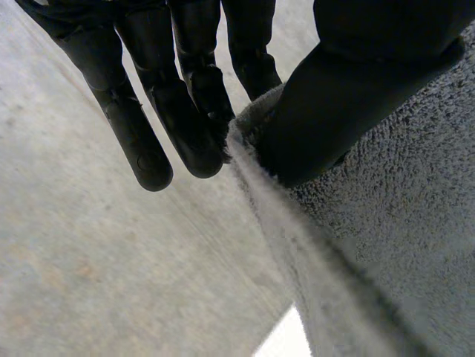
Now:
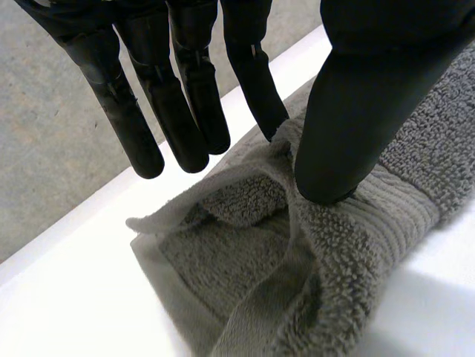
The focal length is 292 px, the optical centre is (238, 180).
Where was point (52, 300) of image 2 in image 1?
out of view
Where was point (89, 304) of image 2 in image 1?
out of view
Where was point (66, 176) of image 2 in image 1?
out of view
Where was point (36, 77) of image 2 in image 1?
[151, 332]
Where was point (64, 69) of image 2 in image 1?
[170, 319]
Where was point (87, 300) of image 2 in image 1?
out of view
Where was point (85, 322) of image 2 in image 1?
out of view
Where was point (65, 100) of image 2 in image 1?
[171, 345]
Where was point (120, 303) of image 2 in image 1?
out of view
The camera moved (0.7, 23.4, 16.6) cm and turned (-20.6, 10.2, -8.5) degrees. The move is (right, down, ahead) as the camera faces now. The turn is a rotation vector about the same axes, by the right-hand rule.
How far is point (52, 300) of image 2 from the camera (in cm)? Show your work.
In image 1: out of view, so can't triangulate
Depth by eye ~ 32.8 cm
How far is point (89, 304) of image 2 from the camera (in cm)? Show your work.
In image 1: out of view, so can't triangulate
Depth by eye ~ 29.8 cm
